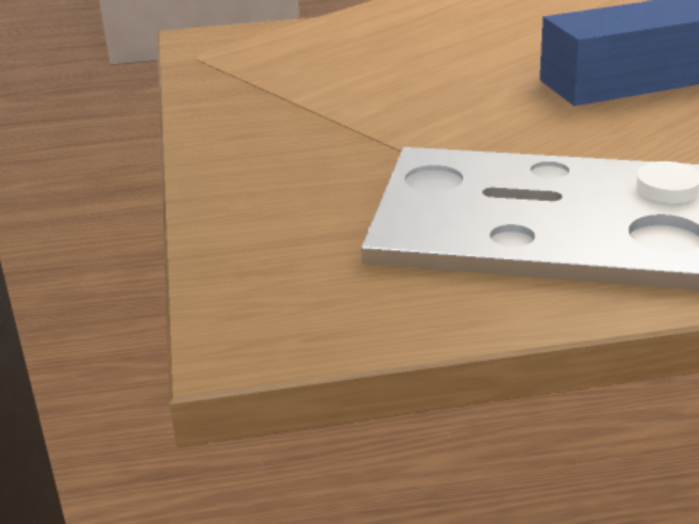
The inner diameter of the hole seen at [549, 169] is 2.3 cm.
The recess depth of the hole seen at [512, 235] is 0.4 cm.
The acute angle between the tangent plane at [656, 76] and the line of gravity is 0 degrees.
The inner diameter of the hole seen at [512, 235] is 2.4 cm.
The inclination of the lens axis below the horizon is 31 degrees.
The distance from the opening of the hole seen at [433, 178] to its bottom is 0.3 cm.
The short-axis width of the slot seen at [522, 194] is 1.3 cm.
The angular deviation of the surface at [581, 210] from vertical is 90 degrees.
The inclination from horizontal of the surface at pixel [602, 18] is 0 degrees.
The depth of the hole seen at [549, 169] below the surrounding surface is 0.3 cm.
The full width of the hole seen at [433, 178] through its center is 3.5 cm.
